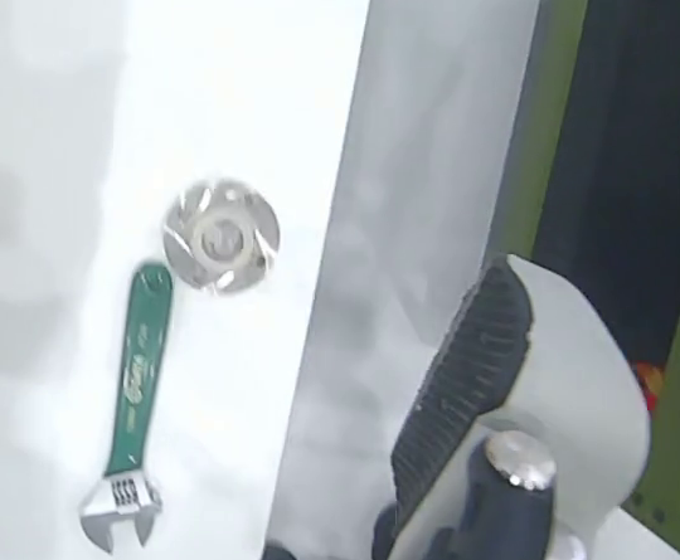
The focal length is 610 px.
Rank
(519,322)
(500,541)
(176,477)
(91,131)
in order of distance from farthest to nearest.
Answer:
(176,477) → (91,131) → (519,322) → (500,541)

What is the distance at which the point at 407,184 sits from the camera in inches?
36.69

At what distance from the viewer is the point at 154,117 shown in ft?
0.911

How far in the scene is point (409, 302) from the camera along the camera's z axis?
0.960m

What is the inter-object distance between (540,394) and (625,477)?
0.016 m

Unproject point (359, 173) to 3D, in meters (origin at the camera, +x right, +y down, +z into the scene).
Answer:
(0.020, -0.151, 0.913)

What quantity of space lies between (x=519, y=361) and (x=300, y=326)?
215 millimetres

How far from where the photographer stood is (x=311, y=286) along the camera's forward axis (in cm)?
30.3

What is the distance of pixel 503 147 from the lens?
957mm

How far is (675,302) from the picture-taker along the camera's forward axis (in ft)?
3.016

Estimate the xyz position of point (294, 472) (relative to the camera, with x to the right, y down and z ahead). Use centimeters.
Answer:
(-7.8, 30.6, 96.2)

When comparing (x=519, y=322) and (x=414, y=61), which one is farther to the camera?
(x=414, y=61)

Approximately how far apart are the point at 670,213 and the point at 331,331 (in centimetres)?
46.9

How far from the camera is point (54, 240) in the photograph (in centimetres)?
27.7

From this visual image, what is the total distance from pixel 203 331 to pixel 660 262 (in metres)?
0.772

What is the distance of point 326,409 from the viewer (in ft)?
3.142

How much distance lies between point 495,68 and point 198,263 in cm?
77.0

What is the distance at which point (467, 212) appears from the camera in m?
0.960

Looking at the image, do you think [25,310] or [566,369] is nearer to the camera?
[566,369]

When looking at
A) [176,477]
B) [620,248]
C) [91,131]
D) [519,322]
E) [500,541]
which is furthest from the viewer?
[620,248]

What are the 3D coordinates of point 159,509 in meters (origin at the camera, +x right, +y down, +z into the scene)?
(-0.094, 0.121, 0.302)

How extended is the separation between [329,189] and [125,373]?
0.135m

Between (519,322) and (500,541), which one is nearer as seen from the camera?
(500,541)
